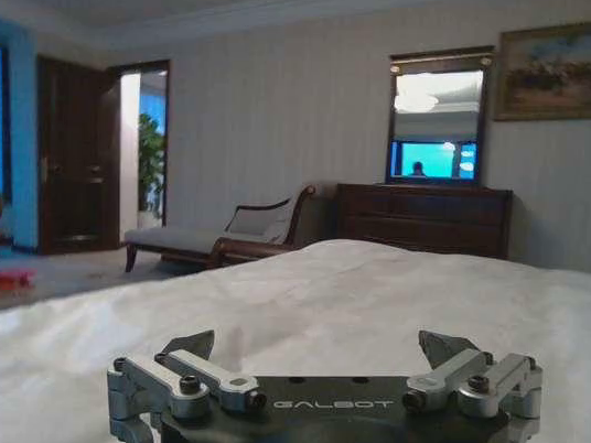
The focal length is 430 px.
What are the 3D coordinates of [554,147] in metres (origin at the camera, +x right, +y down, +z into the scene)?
(1.763, -0.506, 2.945)

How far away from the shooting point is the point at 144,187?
5.718 m

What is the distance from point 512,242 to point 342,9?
227.6cm

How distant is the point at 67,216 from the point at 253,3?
9.154 feet

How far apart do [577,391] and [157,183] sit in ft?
19.247

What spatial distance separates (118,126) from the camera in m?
4.864

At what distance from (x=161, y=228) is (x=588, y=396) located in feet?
11.806

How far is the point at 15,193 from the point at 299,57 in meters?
3.120

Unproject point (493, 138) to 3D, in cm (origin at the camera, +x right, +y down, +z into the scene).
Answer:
(142.0, -59.5, 311.2)

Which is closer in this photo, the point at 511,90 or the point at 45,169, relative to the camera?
the point at 511,90

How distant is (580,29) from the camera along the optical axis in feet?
9.393

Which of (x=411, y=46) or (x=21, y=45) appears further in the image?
(x=21, y=45)

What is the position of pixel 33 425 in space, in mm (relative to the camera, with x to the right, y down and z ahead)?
(-185, 145, 298)

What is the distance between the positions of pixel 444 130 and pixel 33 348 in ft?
10.591

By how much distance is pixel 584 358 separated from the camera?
0.482 m

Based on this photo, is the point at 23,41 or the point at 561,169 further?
the point at 23,41

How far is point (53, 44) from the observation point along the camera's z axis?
427.1 cm

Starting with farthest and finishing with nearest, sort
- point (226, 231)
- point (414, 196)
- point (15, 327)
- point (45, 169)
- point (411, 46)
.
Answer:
1. point (45, 169)
2. point (226, 231)
3. point (411, 46)
4. point (414, 196)
5. point (15, 327)

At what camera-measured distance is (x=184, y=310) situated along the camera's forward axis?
56.8cm

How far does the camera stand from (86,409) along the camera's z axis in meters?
0.327

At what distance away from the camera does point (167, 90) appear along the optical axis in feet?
14.649

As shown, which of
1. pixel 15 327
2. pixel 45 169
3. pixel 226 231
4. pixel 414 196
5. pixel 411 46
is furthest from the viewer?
pixel 45 169

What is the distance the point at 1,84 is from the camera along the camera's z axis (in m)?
4.403
